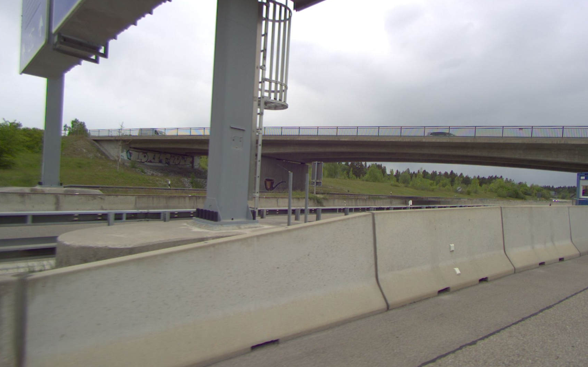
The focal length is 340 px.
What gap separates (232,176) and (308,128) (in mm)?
37760

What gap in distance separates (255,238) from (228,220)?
2.02ft

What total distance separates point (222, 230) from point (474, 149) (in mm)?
38464

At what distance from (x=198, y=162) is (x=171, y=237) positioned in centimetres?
6503

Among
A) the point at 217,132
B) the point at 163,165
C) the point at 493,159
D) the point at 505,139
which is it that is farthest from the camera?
the point at 163,165

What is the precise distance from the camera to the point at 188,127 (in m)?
50.6

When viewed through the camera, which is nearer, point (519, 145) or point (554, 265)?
point (554, 265)

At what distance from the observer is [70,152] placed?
2055 inches

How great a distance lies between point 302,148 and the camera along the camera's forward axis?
45.2 metres

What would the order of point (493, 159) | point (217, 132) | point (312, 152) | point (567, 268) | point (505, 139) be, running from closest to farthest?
point (217, 132)
point (567, 268)
point (505, 139)
point (493, 159)
point (312, 152)

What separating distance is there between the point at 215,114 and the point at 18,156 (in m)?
44.5

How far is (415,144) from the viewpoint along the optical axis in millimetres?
39663

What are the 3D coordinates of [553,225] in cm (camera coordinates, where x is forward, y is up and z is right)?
(776, -93, 597)

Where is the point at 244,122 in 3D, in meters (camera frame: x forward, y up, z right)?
(5.94, 1.03, -0.86)

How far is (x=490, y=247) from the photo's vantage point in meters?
5.95

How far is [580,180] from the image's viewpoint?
23.1 m

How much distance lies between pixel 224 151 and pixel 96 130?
63.2 m

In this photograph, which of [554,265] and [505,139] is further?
[505,139]

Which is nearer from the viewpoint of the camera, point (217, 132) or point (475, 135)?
point (217, 132)

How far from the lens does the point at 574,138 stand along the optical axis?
32.3 meters

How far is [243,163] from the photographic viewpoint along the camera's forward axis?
601cm

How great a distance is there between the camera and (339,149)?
43186mm

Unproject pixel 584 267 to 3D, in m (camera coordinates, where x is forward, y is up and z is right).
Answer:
(6.71, -1.60, 5.77)
